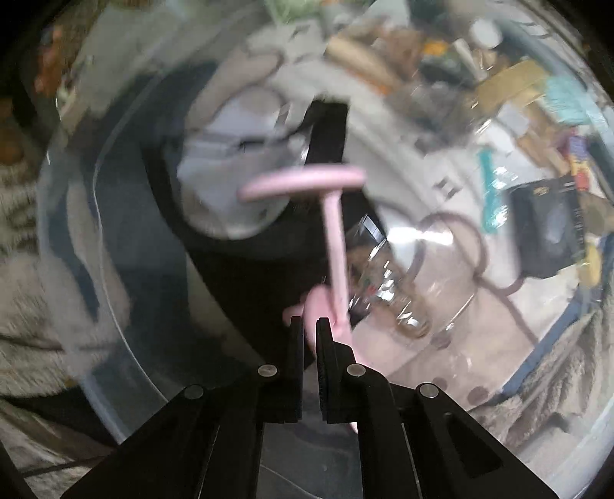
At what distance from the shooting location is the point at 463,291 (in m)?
0.212

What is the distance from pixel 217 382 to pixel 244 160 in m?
0.277

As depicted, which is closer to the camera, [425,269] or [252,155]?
[425,269]

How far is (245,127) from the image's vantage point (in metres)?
0.260

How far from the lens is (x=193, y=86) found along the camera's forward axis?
26.4 centimetres

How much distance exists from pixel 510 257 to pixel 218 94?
433mm

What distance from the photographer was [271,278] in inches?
9.72

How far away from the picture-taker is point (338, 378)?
0.082 metres

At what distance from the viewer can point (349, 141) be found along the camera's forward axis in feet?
0.772

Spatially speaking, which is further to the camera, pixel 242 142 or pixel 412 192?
pixel 242 142

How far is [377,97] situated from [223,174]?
20.9 centimetres

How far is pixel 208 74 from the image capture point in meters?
0.264

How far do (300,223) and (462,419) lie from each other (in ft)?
0.717

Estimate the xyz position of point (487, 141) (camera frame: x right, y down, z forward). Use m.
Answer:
(0.205, -0.141, 0.188)

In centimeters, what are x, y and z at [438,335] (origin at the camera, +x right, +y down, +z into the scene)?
(13.5, 7.5, 21.3)

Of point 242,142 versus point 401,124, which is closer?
point 401,124

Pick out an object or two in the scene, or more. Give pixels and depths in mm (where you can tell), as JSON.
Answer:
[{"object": "clear plastic bin", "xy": [96, 238]}, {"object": "pink mini fan", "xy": [334, 245], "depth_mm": 165}]

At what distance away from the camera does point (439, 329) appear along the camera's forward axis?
0.703ft
